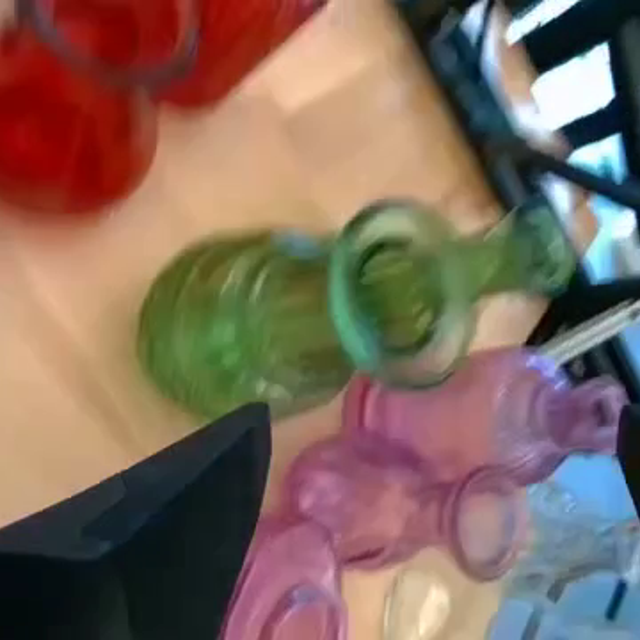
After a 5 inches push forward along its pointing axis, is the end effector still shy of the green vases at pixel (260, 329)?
No

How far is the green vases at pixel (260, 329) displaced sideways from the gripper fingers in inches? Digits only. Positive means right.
-1.9

